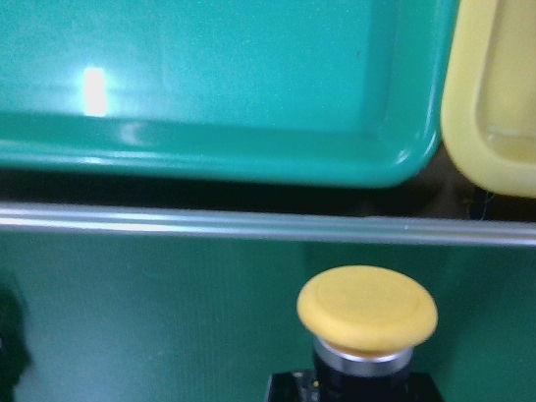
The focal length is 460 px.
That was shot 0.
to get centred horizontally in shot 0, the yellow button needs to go left.
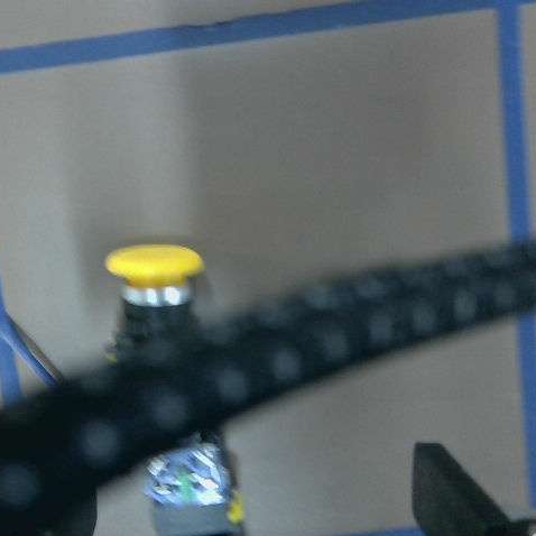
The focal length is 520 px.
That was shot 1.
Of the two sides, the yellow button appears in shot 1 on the left.
